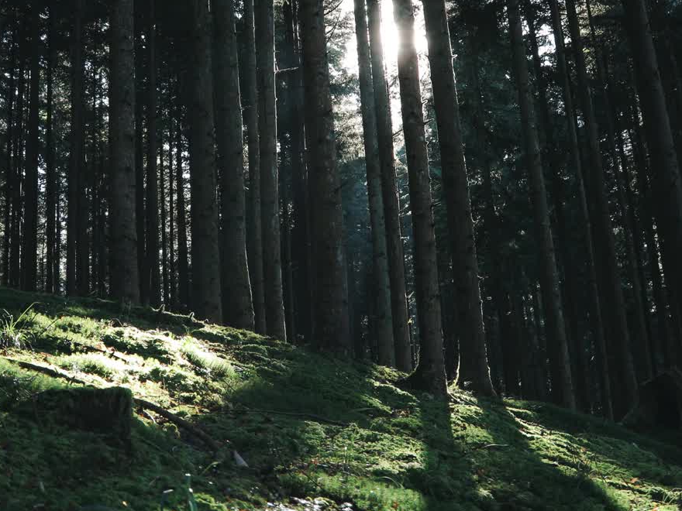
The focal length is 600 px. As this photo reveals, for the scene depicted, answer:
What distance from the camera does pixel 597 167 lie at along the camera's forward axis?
1628 cm

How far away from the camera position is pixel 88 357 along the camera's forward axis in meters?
4.38

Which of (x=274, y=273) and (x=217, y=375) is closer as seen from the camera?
(x=217, y=375)

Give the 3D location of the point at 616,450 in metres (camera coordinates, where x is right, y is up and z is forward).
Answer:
(3.48, -2.48, 7.98)

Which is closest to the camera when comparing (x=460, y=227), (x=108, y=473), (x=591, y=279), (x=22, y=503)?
(x=22, y=503)

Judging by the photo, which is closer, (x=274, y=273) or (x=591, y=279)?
(x=274, y=273)

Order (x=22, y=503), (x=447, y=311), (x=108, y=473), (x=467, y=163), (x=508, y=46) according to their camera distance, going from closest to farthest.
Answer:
1. (x=22, y=503)
2. (x=108, y=473)
3. (x=508, y=46)
4. (x=467, y=163)
5. (x=447, y=311)

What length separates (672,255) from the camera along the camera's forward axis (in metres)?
11.6

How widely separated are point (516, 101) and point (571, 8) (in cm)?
826

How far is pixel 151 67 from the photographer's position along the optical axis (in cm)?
2017

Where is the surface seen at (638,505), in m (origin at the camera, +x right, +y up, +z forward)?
(2.48, -2.10, 5.29)

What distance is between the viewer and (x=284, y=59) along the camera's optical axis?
2731cm

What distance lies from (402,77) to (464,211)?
7.97ft

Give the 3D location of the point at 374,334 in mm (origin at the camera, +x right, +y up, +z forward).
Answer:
(2225, -5378, 41092)

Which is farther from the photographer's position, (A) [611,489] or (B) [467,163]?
(B) [467,163]

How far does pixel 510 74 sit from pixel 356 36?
11352mm

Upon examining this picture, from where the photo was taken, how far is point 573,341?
2227cm

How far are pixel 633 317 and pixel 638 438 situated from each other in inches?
567

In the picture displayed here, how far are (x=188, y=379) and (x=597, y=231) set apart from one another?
13.6 metres

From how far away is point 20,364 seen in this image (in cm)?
349

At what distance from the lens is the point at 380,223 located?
1804 centimetres

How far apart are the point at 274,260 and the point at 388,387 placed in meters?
6.58

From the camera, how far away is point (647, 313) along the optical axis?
2086 centimetres
